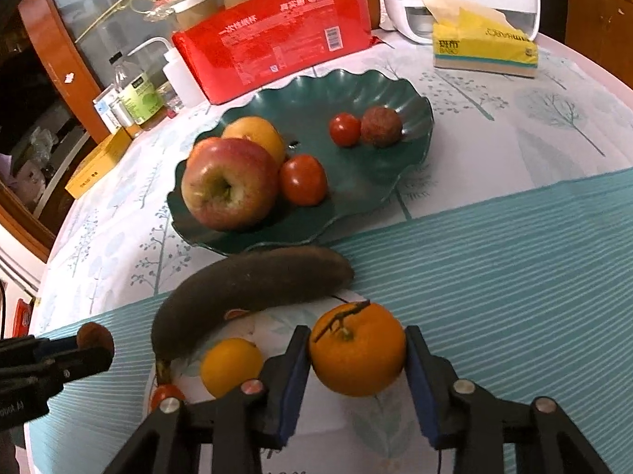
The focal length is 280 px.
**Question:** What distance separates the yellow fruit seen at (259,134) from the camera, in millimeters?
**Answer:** 187 mm.

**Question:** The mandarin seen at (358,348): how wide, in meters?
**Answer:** 0.038 m.

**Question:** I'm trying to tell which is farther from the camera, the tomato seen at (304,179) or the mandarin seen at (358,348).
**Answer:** The tomato.

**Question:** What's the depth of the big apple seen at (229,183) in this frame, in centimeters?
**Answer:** 15.2 cm.

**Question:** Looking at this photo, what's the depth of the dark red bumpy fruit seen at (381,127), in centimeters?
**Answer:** 18.6 cm.

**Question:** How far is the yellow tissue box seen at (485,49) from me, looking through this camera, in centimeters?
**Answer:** 24.1 cm.

